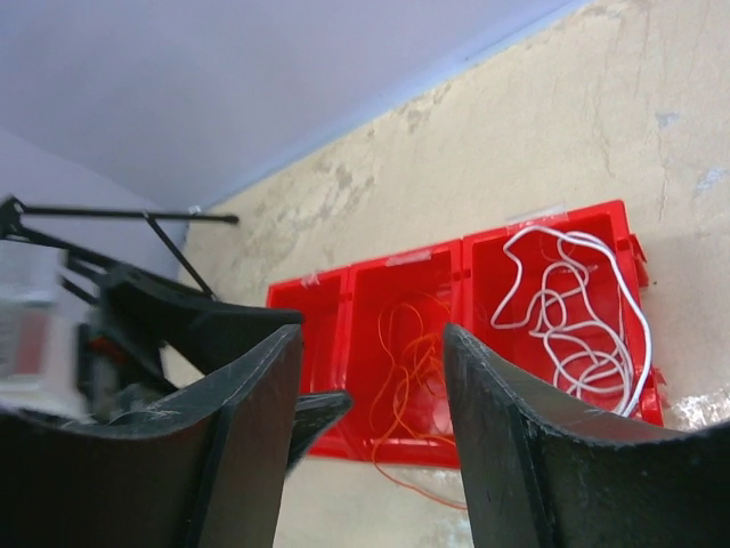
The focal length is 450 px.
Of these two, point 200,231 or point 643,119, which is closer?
point 643,119

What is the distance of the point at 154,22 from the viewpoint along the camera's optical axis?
550 millimetres

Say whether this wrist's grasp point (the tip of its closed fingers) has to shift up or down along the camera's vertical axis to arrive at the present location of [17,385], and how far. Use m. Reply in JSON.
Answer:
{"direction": "down", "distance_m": 0.022}

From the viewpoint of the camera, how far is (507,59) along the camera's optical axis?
0.510 metres

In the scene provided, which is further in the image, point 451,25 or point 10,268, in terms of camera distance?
point 451,25

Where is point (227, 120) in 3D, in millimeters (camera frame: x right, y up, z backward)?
(-225, 247, -686)

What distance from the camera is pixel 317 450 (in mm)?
442

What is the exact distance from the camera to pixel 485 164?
479mm

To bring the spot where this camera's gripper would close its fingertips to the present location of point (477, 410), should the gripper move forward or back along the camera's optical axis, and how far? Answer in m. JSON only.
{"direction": "back", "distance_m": 0.050}

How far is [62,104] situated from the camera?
672mm

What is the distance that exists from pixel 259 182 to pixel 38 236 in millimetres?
337

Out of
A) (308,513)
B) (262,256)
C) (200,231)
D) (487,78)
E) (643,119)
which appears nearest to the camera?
(643,119)

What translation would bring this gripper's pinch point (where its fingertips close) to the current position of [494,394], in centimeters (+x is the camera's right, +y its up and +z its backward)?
(2.5, -0.4, 6.3)

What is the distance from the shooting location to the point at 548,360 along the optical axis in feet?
1.195

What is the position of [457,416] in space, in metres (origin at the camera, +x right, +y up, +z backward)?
(0.023, -0.037, -0.121)

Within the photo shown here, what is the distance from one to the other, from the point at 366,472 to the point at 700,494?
1.447ft

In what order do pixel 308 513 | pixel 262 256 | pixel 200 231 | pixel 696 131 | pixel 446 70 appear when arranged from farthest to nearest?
pixel 200 231 → pixel 262 256 → pixel 446 70 → pixel 308 513 → pixel 696 131

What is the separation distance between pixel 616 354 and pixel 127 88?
2.314ft

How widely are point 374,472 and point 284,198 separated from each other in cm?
43.1

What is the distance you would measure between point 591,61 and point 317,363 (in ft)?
1.416

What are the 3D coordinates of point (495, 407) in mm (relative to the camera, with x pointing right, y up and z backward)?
(23, -24, -84)

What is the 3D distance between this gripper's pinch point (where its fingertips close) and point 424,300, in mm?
317

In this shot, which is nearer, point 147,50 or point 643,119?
point 643,119

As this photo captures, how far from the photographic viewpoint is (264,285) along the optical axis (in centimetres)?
65.1

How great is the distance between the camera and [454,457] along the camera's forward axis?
0.351 metres

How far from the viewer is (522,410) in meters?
0.076

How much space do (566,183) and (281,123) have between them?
0.448 m
